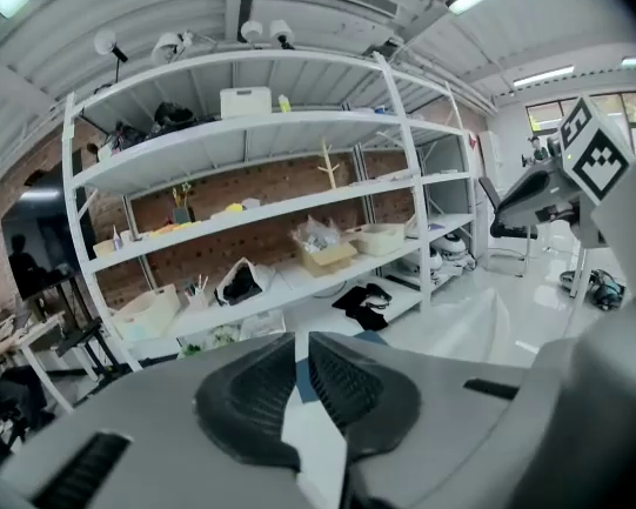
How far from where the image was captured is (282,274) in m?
1.094

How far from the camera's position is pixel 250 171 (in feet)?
3.995

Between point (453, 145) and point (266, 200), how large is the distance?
77.43 inches

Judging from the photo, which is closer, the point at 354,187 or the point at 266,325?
the point at 354,187

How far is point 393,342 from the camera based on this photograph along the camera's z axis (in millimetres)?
1023

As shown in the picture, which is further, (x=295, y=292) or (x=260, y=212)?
(x=295, y=292)

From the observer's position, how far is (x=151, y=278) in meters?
0.980

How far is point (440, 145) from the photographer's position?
1557mm

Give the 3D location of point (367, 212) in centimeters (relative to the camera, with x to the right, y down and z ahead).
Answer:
(46.7, -39.4, 161.9)

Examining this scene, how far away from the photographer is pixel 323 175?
1.466m

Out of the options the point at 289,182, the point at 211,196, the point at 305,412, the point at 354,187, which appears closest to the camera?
the point at 305,412

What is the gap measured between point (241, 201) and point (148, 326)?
39.90 inches

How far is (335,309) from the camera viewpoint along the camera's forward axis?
1.328 m

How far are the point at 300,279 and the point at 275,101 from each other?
131.4 centimetres

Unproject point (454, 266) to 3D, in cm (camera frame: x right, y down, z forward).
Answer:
(127.9, 11.8, 146.8)

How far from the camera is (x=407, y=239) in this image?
1272mm

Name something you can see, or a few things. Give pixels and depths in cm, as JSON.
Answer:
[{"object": "white shelf rack", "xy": [278, 207], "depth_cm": 74.1}]

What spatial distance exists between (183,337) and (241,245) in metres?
0.915
